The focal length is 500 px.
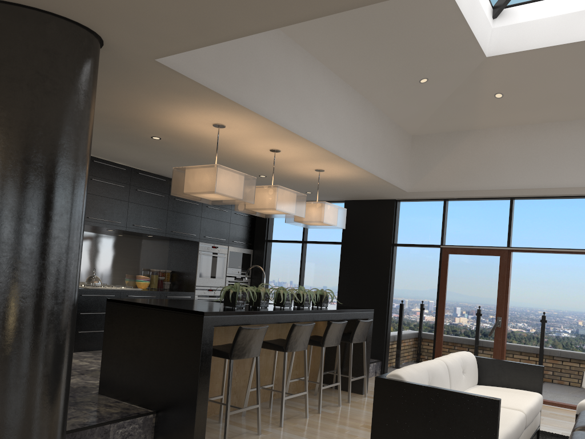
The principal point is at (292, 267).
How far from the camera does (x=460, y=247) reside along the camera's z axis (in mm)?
7294

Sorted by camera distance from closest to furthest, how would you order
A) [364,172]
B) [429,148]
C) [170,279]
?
[364,172] < [429,148] < [170,279]

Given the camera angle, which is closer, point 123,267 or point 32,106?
point 32,106

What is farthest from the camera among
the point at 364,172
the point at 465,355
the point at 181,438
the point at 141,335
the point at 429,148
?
the point at 429,148

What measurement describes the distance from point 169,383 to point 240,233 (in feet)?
17.1

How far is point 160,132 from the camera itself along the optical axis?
5.08 m

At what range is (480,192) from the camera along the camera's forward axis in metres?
6.84

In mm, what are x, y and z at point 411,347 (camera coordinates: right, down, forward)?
(1803, 1207, 7672)

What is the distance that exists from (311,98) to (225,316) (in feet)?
7.72

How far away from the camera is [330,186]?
23.6 feet

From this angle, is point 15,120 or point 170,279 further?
point 170,279

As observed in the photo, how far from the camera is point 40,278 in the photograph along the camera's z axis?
281 centimetres

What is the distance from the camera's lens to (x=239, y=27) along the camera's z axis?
2.79m

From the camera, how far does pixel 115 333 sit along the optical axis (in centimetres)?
438

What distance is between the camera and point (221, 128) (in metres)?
4.79

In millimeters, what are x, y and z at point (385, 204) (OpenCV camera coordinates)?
(1469, -989, 7930)

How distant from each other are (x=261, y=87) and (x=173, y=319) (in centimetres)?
207

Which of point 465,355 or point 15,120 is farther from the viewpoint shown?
point 465,355

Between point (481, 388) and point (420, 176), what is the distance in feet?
11.3

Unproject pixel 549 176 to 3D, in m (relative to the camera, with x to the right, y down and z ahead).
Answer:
(3.17, -1.12, 6.21)

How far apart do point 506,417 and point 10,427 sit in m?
3.16

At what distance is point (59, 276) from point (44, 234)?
252 mm

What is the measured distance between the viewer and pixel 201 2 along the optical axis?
101 inches
